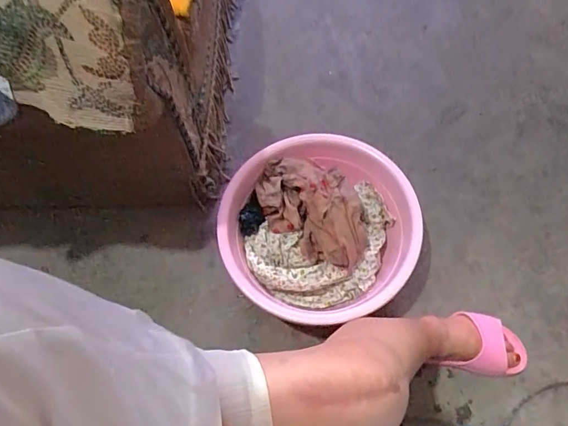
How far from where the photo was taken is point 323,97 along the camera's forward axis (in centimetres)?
102.2

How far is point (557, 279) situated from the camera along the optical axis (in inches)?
31.98

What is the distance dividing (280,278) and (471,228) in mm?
414

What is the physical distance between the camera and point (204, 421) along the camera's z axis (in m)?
0.309

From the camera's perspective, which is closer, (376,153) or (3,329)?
(3,329)

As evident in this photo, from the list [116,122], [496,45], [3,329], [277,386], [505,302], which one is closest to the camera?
[3,329]

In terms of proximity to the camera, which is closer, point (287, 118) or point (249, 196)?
point (249, 196)

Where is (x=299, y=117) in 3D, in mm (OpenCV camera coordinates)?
(39, -230, 1039)

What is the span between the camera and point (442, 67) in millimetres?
1005

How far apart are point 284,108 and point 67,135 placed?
64.4cm

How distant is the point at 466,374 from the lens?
75.7 centimetres

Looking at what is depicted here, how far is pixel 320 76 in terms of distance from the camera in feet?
3.369

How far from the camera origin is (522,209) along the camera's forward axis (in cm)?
87.7

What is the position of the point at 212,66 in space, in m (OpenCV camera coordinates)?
(-0.136, -0.282, 0.844)

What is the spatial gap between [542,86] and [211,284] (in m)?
0.909

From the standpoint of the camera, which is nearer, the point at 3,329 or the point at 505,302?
the point at 3,329

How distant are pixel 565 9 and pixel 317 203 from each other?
0.976 m

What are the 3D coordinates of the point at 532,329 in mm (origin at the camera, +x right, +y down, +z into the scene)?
(465, 218, 780)

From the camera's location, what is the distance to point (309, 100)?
104.2 centimetres

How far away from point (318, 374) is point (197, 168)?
49.4 centimetres

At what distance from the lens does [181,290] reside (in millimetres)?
850

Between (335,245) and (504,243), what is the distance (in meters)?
0.374

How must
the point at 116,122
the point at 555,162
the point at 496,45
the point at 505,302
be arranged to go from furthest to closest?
the point at 496,45 > the point at 555,162 > the point at 505,302 > the point at 116,122
